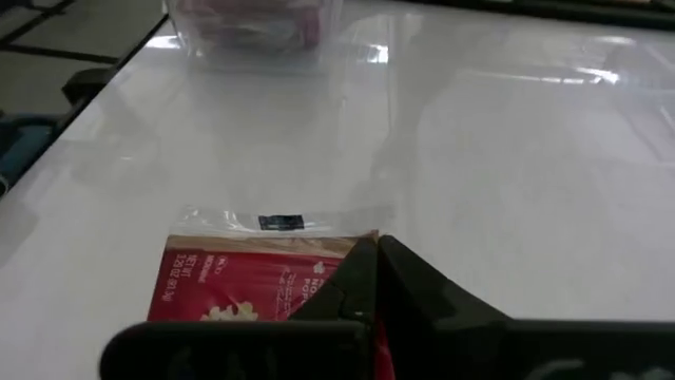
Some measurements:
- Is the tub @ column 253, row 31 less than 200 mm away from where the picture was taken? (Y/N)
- N
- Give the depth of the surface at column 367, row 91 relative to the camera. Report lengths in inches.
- It's about 13.2 in away.
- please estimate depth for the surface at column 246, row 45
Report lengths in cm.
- Maybe 32.8 cm.
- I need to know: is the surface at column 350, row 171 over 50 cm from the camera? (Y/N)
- N
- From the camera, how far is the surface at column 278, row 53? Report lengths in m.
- I'd estimate 0.338 m.
